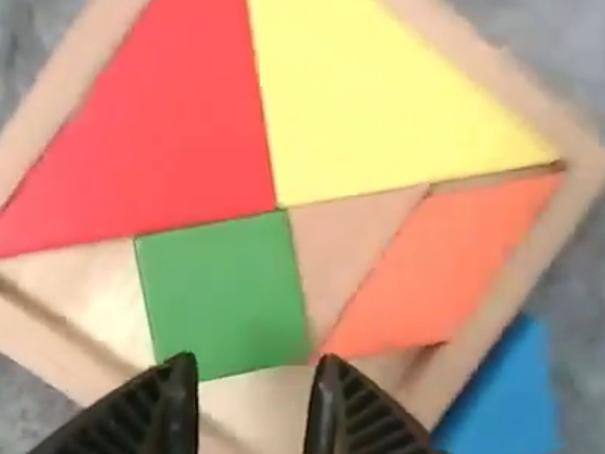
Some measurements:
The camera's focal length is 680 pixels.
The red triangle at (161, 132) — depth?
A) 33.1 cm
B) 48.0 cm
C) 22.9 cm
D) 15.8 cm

D) 15.8 cm

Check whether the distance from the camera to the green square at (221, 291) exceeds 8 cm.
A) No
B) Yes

B) Yes

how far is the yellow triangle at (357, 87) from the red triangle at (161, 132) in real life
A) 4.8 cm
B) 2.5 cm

A) 4.8 cm

